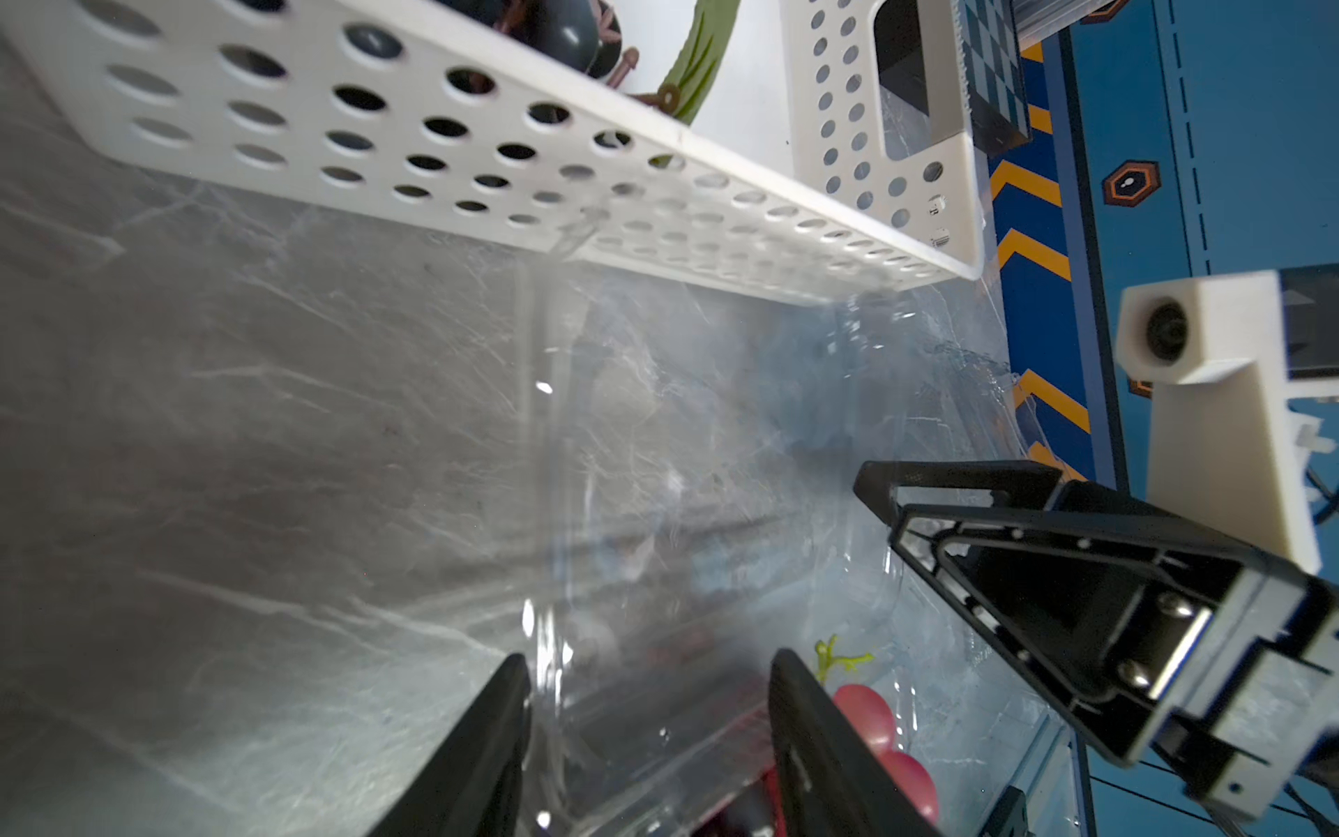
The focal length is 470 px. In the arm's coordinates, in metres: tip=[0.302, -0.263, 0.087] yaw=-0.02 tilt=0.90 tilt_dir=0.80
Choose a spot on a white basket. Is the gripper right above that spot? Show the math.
White basket: at (718, 222)
Spot straight below the gripper: (509, 608)
Error right in the picture ~ 0.033 m
Error up in the picture ~ 0.107 m
Picture right, in the arm's axes = (cos(yaw), sin(yaw)) = (cos(-0.02), sin(-0.02)) = (1.000, -0.020)
Picture up, in the arm's axes = (-sin(yaw), cos(yaw)) = (0.020, 1.000)
Move = error right * picture right + error up * picture up = 0.033 * (1.000, -0.020) + 0.107 * (0.020, 1.000) = (0.035, 0.106) m
Target = tip + move = (0.302, -0.263) + (0.035, 0.106) = (0.337, -0.157) m
Length of the move = sqrt(0.035**2 + 0.106**2) = 0.112 m
Lined up (within 0.02 m)? 0.112 >= 0.02, so no
